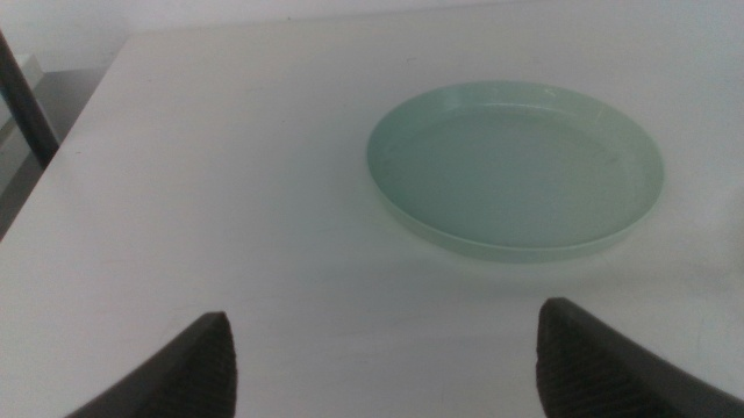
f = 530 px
Which side edge of the image, left or right, would the dark bar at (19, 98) reach if pushed sideways along the longest route out?
Answer:
right
Pulling the mint green bowl at (517, 170) toward the side edge of the photo it's farthest from: right or left?
Answer:
left
